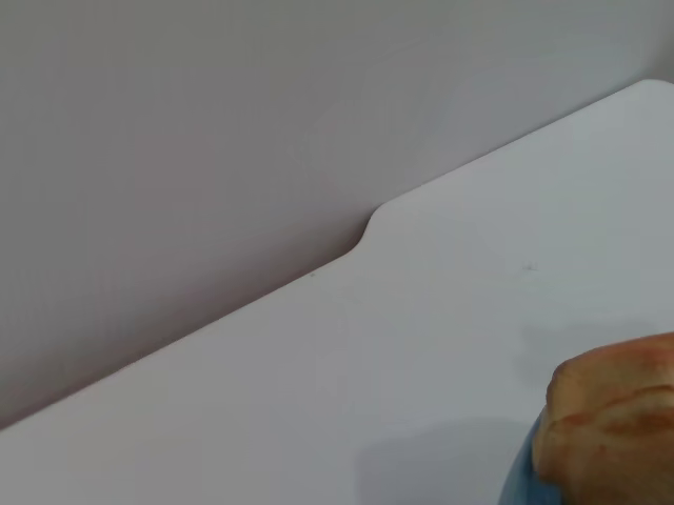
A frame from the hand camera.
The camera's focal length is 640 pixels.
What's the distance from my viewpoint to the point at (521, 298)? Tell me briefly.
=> Approximately 39.0 cm.
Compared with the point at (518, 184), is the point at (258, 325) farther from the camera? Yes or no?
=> no
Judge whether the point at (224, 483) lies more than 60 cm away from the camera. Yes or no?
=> no
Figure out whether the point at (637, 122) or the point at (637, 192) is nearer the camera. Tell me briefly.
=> Should be the point at (637, 192).
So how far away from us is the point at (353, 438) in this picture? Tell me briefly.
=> Estimated at 31.0 cm.
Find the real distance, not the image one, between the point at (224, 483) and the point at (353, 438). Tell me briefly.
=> Somewhere around 6.4 cm.
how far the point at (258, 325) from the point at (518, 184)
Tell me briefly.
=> Just about 23.5 cm.
